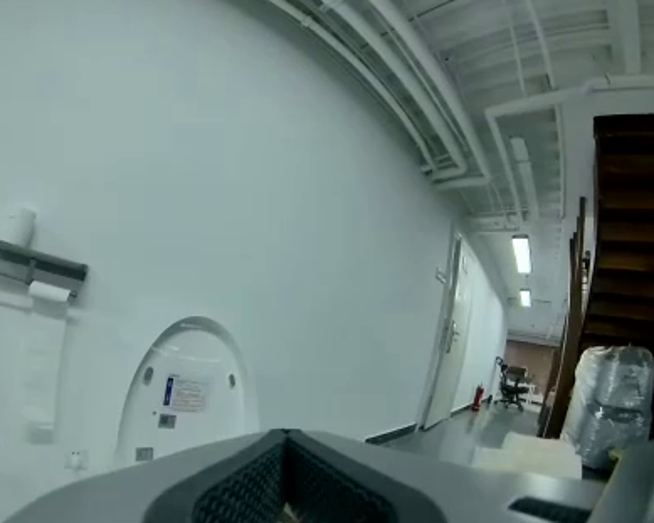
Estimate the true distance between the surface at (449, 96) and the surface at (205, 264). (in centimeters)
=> 169.8
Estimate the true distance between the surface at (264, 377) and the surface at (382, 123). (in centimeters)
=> 180.9
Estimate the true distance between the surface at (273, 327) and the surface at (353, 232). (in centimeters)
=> 70.4
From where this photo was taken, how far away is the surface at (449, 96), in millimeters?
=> 1459
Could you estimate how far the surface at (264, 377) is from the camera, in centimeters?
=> 94.9
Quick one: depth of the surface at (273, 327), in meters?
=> 1.000
